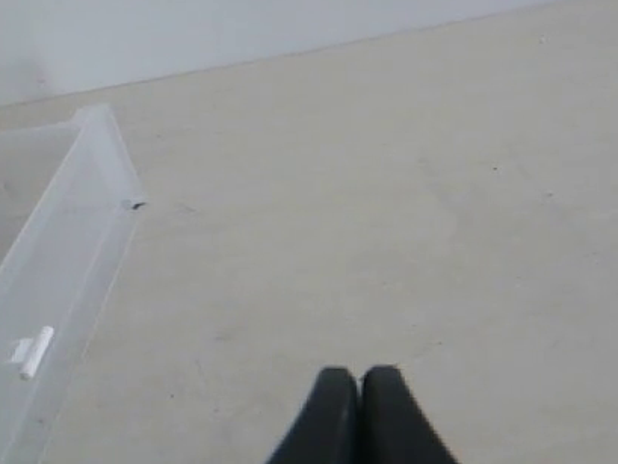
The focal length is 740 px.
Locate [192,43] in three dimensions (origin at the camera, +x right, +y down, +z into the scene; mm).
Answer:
(-102, -166, 665)

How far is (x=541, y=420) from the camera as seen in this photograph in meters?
0.309

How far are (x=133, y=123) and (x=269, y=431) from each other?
0.353 meters

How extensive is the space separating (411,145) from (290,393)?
9.11 inches

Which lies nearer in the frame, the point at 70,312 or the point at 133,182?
the point at 70,312

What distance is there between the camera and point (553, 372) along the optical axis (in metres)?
0.329

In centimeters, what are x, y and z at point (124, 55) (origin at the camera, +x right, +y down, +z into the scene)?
(-15.9, -15.4, 66.3)

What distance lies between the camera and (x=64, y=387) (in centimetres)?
36.8

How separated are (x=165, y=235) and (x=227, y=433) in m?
0.169

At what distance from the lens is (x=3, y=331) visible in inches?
13.87

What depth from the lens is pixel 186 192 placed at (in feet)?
1.659

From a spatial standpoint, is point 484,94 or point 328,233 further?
point 484,94

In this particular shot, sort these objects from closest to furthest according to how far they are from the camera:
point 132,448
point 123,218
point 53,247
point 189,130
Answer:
1. point 132,448
2. point 53,247
3. point 123,218
4. point 189,130

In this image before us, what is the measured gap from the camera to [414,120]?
54.4 centimetres

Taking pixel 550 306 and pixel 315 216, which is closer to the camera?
pixel 550 306

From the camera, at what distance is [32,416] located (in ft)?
1.162

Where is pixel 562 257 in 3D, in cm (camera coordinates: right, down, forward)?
(13.6, 1.4, 39.2)

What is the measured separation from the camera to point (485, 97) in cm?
55.8

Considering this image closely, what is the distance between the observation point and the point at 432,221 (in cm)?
43.6

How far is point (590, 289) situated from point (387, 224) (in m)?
0.124

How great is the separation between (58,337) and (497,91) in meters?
0.360

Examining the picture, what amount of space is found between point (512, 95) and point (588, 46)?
110mm

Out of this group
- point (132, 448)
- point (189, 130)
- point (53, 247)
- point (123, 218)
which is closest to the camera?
point (132, 448)
